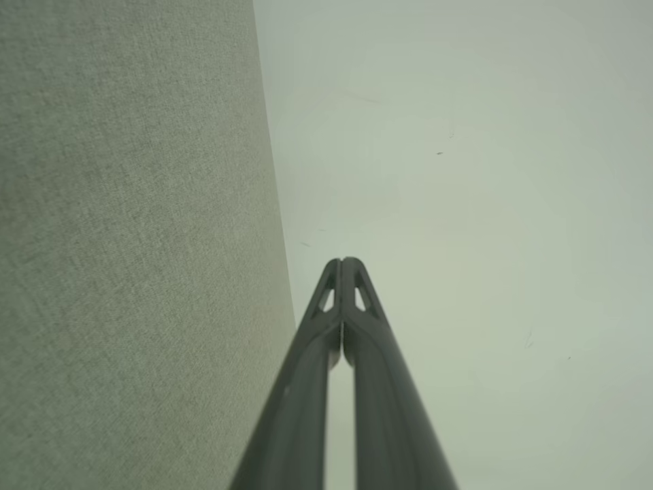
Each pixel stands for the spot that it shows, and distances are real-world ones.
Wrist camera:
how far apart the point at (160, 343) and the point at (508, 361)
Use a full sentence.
As the crow flies, the point at (160, 343) to the point at (508, 361) is 642 mm.

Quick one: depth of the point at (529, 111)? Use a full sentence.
The point at (529, 111) is at a depth of 467 mm.

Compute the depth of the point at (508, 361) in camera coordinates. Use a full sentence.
From where the picture was taken, the point at (508, 361) is about 626 mm away.

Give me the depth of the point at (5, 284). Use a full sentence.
The point at (5, 284) sits 133 mm from the camera.

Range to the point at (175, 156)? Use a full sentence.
The range from the camera to the point at (175, 156) is 259 mm.

